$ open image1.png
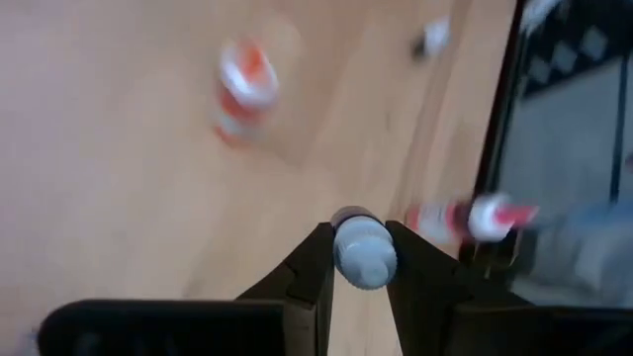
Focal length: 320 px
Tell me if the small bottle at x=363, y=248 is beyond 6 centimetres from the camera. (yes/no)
Yes
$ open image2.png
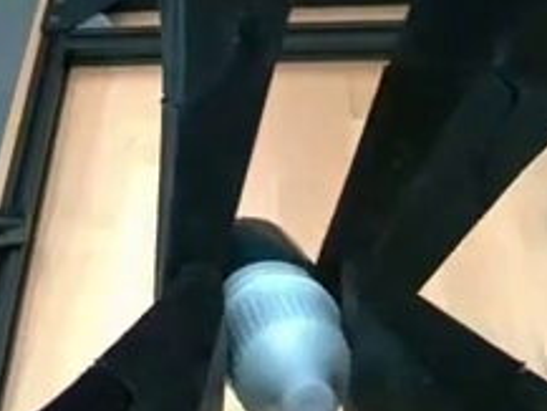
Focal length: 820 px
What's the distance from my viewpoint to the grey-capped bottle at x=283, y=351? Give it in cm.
9.6
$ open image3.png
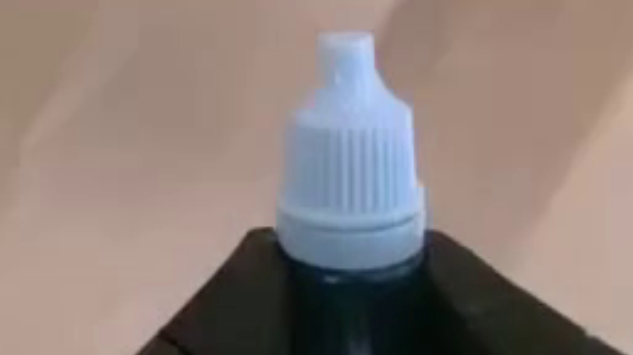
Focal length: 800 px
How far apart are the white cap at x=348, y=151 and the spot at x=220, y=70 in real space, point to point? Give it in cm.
5.2
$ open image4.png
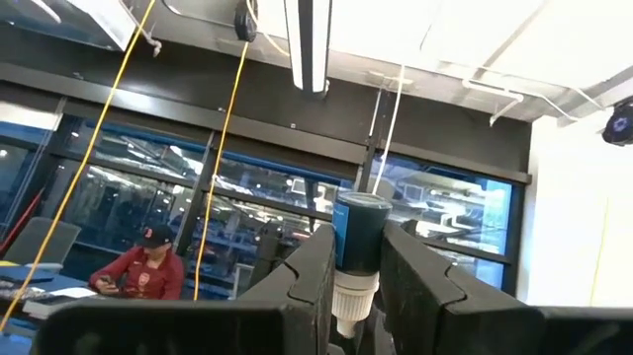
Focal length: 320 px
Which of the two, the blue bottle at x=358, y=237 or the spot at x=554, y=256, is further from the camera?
spot at x=554, y=256
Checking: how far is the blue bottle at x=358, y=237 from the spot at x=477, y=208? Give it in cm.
325.9
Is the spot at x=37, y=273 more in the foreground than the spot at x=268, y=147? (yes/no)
Yes
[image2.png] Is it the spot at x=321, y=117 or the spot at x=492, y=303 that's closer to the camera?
spot at x=492, y=303
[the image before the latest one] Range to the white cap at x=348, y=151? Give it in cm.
9.4
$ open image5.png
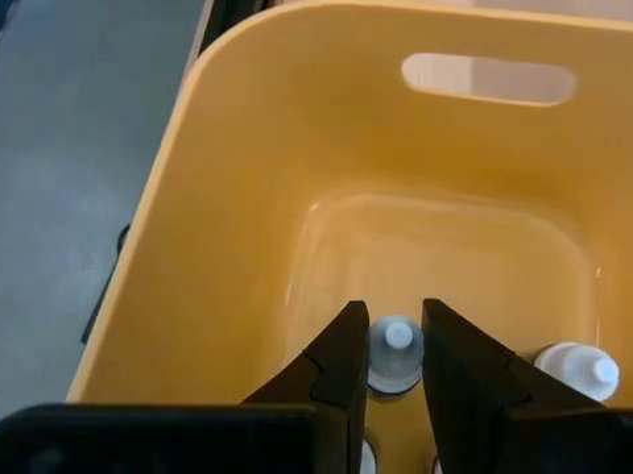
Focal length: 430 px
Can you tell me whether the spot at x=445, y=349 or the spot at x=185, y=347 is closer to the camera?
spot at x=445, y=349
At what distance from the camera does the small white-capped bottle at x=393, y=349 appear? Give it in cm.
9.3
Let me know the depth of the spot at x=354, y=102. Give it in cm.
13.2
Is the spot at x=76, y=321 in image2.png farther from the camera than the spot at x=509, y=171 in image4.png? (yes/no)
No
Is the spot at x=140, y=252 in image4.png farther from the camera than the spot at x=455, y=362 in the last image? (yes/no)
Yes
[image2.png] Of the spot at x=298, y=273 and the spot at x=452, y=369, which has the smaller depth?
spot at x=452, y=369
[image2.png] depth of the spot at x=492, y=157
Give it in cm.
11.3
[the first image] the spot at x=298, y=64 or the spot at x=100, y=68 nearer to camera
spot at x=100, y=68
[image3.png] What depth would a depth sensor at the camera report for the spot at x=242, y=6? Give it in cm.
13.6
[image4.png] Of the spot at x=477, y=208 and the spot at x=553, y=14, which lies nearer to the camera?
spot at x=553, y=14
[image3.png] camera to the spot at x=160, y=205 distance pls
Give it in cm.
14.4
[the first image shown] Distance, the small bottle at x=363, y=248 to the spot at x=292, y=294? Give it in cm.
2.8
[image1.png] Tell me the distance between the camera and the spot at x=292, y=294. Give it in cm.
6.0
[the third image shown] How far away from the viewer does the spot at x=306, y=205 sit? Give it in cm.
9.6
